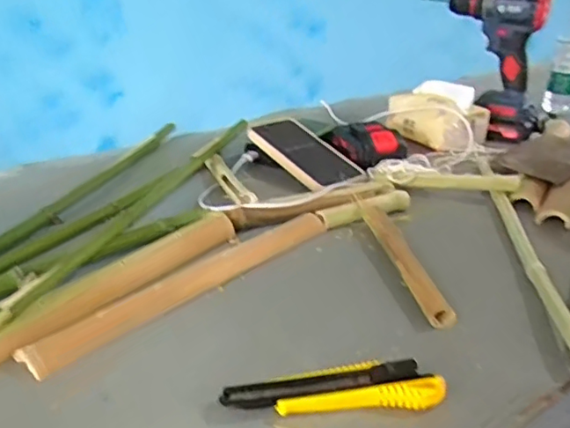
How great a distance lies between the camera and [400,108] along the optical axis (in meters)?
0.89

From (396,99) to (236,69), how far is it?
2.139ft

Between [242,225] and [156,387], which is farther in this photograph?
[242,225]

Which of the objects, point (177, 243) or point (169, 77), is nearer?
point (177, 243)

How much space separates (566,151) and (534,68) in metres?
0.32

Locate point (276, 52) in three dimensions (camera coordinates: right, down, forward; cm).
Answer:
(-2.2, -43.4, 153.0)

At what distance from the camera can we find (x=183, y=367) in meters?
0.42

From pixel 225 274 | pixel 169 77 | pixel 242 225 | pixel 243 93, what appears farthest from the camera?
pixel 243 93

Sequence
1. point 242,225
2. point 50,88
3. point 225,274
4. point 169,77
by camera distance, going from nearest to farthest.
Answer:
1. point 225,274
2. point 242,225
3. point 50,88
4. point 169,77

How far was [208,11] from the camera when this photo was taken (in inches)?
53.55

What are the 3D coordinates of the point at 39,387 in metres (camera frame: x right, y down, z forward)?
(-0.176, 0.124, 0.408)

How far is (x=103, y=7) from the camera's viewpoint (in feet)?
4.05

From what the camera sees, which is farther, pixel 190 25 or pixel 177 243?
pixel 190 25

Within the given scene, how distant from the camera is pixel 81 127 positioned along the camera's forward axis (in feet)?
4.18

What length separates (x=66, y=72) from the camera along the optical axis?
1.23 m

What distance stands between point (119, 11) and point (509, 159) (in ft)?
3.01

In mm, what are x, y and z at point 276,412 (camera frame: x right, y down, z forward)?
(-5, 130, 373)

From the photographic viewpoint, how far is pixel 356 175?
2.394 ft

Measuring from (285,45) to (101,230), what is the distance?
1.11 metres

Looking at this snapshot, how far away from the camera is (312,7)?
155.1 cm

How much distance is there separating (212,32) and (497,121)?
30.72 inches

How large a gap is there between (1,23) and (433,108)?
0.87 meters

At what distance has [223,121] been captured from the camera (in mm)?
1474
